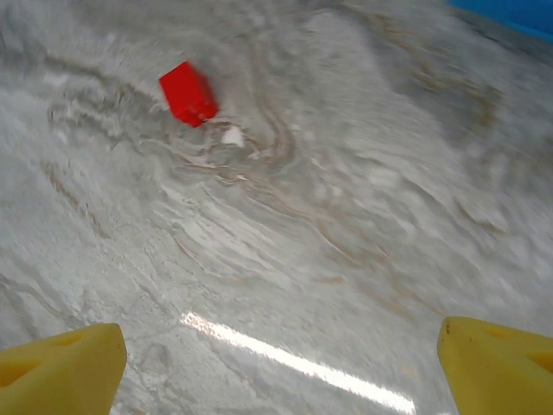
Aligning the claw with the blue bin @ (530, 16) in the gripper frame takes 6 in to the right and 4 in up.
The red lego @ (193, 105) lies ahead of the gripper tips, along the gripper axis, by 9 in.
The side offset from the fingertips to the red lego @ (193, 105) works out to 3 in to the left.
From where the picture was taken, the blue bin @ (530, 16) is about 8 in away.
